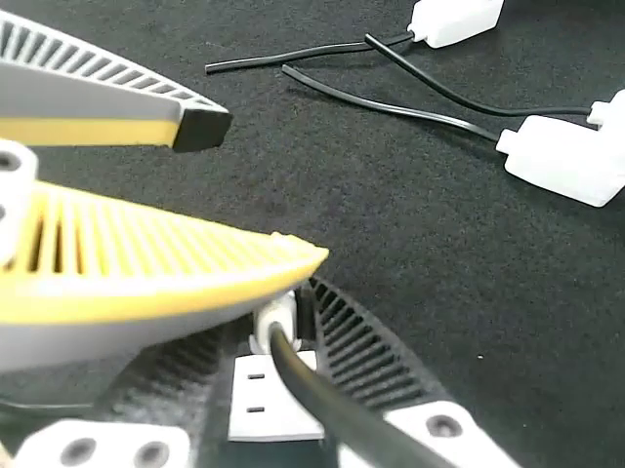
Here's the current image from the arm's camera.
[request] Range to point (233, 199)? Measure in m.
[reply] 0.231 m
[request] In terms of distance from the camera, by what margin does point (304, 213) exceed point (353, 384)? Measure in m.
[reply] 0.133 m
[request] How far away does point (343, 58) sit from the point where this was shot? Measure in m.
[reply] 0.276 m
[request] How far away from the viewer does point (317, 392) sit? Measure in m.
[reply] 0.082 m
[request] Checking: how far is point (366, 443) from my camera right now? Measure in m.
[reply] 0.071 m
